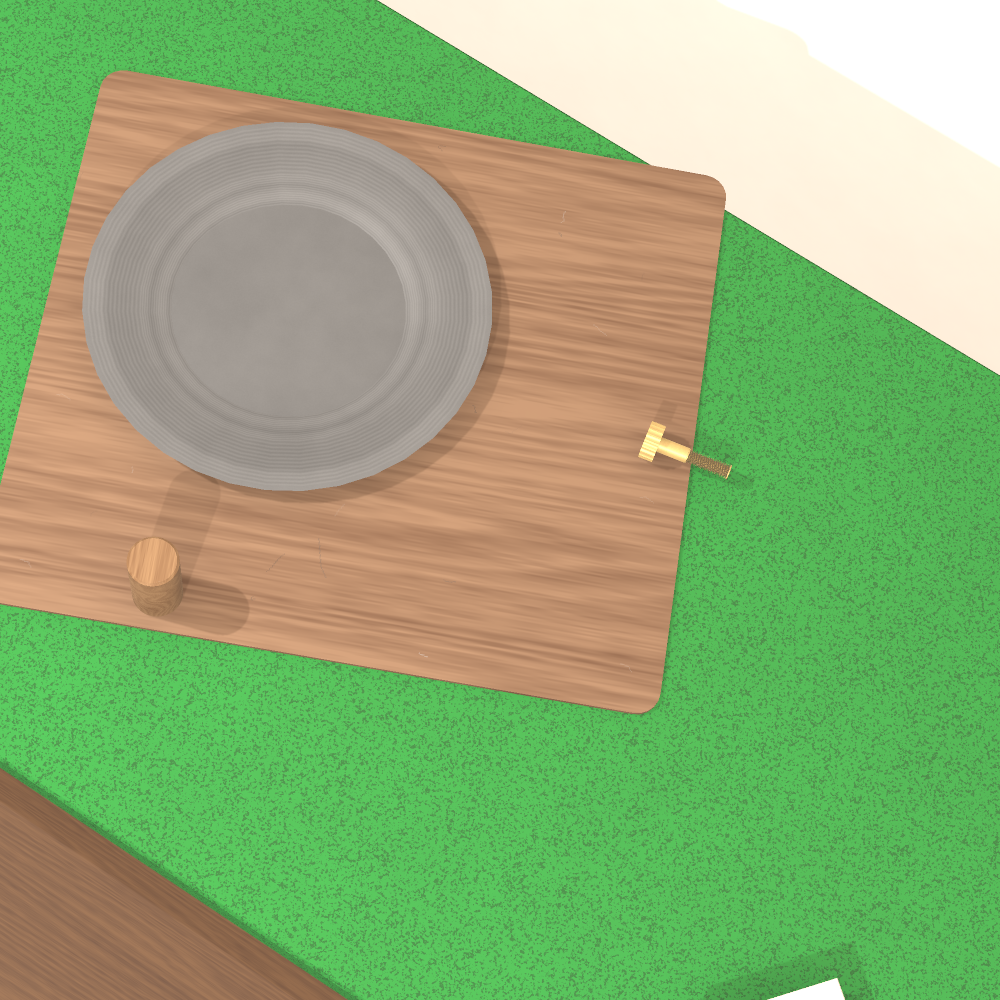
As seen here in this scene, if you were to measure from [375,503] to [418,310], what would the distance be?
131mm

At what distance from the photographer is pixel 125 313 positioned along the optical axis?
1446mm

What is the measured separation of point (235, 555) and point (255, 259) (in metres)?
0.198

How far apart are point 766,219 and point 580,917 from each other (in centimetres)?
85.3

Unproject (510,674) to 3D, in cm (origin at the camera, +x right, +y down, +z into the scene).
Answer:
(0.6, 10.5, 139.7)

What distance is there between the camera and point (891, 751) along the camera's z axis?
1404 mm

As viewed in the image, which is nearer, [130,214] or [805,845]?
[805,845]

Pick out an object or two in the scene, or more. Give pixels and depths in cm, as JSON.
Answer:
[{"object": "bolt", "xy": [677, 451], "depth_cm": 144.1}, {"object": "plate", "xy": [287, 306], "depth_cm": 146.6}]

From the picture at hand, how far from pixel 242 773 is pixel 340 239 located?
1.156 ft

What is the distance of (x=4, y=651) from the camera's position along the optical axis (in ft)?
4.516

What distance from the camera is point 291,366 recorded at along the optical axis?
145.2 centimetres

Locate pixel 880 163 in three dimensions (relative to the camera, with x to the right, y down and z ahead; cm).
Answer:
(30.4, -26.9, 186.0)

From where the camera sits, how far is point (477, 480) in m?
1.440

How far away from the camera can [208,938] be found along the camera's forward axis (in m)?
2.068

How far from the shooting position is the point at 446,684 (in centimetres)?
139.4

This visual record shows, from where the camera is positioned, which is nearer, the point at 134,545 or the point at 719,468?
the point at 134,545

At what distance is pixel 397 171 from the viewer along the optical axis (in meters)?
1.496
